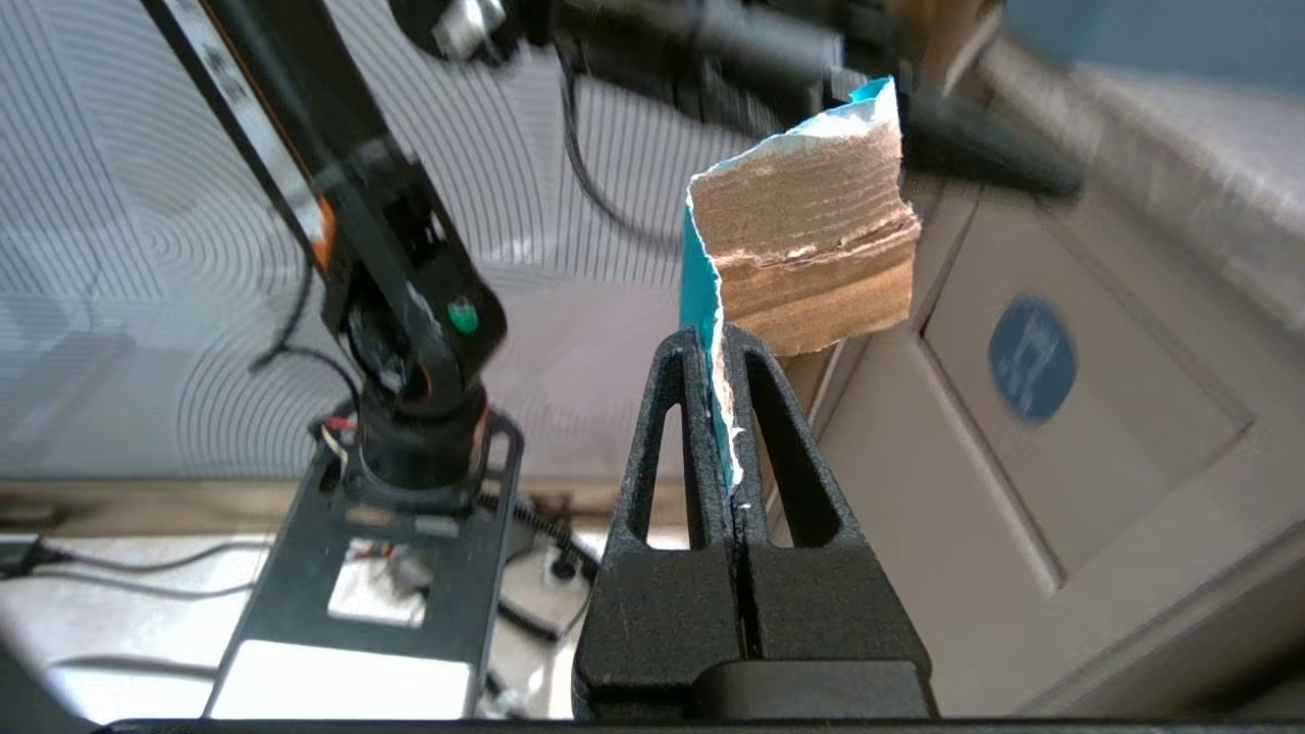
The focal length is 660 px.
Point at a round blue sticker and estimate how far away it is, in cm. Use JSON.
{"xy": [1031, 348], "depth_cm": 55.5}
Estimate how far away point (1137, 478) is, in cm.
45.3
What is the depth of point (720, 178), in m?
0.12
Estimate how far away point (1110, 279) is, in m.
0.47
